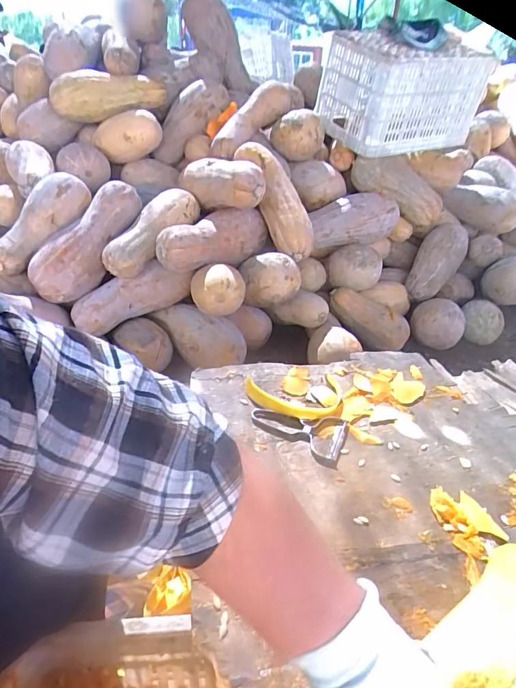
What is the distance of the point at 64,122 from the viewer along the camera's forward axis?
1.37 meters

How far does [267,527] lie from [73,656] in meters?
0.35

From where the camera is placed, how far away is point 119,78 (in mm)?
1403

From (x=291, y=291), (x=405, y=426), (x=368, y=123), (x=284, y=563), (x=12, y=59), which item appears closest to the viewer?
(x=284, y=563)

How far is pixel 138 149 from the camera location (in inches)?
58.37

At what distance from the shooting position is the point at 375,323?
1423 mm

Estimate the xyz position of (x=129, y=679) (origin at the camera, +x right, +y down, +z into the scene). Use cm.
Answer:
(-14.4, 37.5, 48.1)

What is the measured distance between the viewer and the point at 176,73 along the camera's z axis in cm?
168.4

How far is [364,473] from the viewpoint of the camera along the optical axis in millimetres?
618

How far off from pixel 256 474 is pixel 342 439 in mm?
421

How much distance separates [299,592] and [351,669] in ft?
0.18

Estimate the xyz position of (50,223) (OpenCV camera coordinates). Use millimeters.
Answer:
(-540, -314, 1119)

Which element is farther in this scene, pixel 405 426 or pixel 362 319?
pixel 362 319

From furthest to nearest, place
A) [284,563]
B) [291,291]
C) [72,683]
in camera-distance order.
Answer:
1. [291,291]
2. [72,683]
3. [284,563]

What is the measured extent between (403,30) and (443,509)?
1684 mm

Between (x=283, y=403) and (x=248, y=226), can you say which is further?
(x=248, y=226)

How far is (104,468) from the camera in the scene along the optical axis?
21.2cm

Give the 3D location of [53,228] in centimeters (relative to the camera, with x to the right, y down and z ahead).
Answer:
(-53.6, -30.2, 112.7)

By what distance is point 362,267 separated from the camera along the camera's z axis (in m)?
1.46

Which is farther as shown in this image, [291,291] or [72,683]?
[291,291]

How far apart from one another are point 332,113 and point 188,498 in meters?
1.81

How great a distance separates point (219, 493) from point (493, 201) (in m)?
1.83

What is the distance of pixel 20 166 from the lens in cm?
121.5
